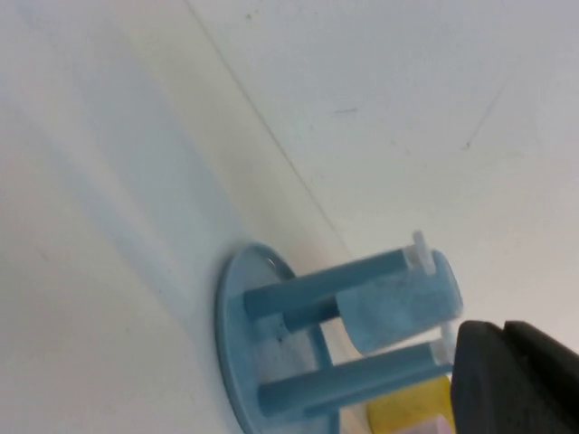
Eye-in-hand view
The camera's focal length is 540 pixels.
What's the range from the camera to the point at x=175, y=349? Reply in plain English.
It's 32.9 cm away.
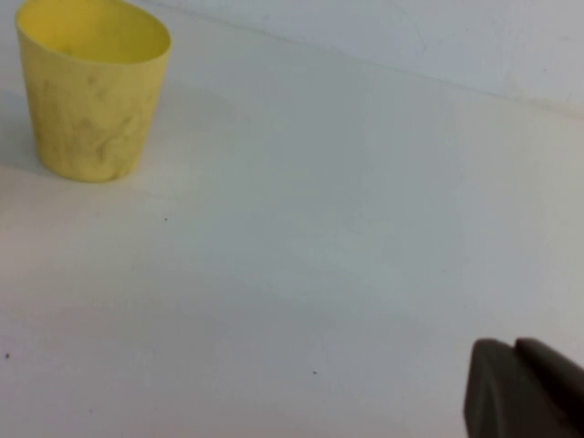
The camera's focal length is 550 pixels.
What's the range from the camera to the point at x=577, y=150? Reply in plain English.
It's 60.3 cm away.
